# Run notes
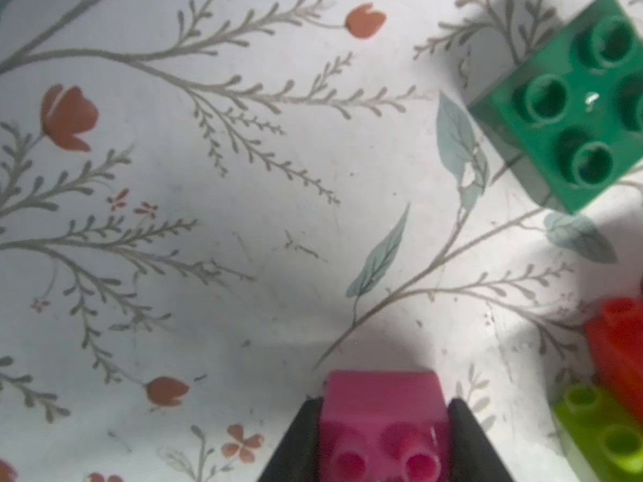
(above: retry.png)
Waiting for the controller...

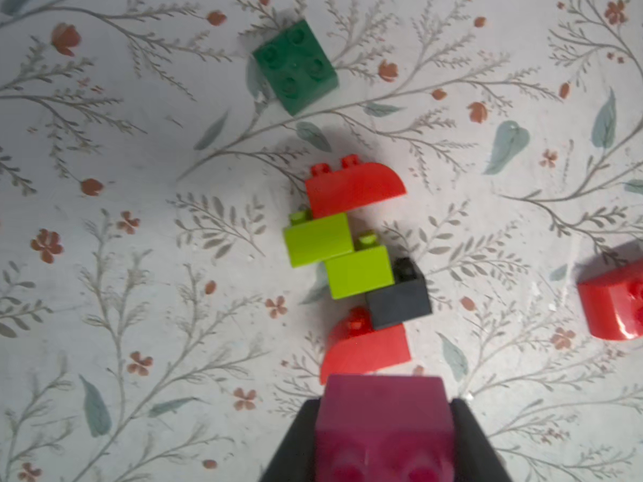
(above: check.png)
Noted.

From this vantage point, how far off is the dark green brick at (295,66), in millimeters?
179 mm.
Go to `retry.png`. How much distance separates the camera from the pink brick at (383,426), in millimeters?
83 mm.
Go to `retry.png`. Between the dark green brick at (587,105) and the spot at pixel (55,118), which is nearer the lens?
The dark green brick at (587,105).
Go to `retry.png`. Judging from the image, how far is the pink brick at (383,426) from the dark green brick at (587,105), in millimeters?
80 mm.
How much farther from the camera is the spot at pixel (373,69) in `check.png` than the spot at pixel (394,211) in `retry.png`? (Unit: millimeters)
99 mm.
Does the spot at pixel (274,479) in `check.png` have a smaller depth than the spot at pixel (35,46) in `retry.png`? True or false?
True.
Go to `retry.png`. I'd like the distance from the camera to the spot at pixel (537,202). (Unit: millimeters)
85 mm.
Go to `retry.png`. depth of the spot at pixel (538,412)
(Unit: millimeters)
100 mm.
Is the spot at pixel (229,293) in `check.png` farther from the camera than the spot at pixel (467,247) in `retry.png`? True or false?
True.
